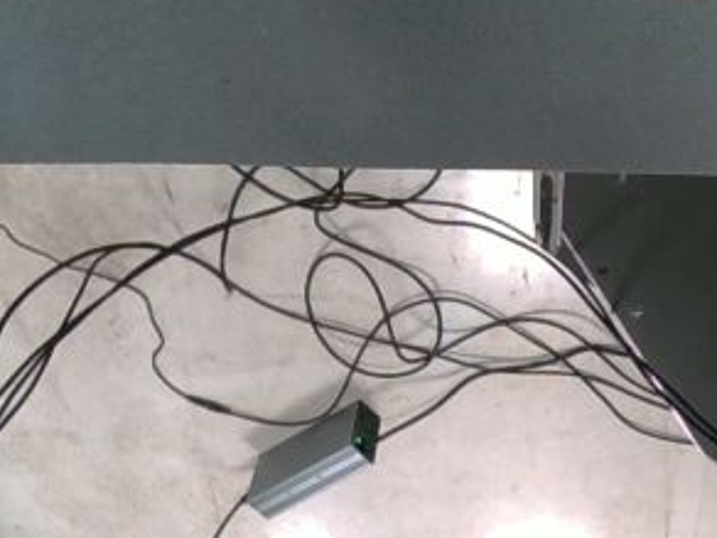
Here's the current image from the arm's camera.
Which is farther from the spot the photo was taken from, pixel x=232, y=158 or the small grey box near x=315, y=465? Reply in plain English. Seen from the camera, of pixel x=232, y=158 and the small grey box near x=315, y=465 the further one is the small grey box near x=315, y=465.
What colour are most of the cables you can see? Most of the cables are black.
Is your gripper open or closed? Can't tell from this view
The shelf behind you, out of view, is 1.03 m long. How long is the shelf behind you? 1.03 m
Along the viewing direction, how far away is pixel x=256, y=261? I need it in m. Reply in plain English. The distance from the camera to pixel x=256, y=261 is 1.34m.
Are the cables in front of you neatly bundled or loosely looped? Loosely looped
